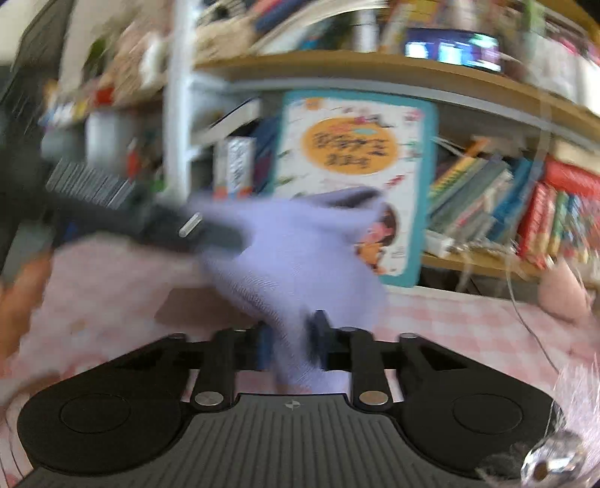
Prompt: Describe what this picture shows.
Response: A black gripper is in front of a blurry lavender cloth-like item over a pink checked surface, with cluttered shelves of books behind it.

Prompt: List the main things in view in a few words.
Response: black gripper, lavender cloth-like item, books, shelves, checked cloth

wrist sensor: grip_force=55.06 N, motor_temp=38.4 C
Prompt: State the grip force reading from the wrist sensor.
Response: The grip force reading is 55.06 N.

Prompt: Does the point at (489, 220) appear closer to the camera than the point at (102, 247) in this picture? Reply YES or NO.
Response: YES.

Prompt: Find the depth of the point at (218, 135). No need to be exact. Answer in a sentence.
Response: That's 46 cm.

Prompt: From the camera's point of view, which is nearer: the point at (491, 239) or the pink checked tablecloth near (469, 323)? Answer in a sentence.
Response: The pink checked tablecloth near (469, 323) is nearer.

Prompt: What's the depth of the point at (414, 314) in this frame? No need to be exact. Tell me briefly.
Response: Approximately 31 cm.

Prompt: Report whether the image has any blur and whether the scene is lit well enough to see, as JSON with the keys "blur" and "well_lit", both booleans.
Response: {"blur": true, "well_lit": true}

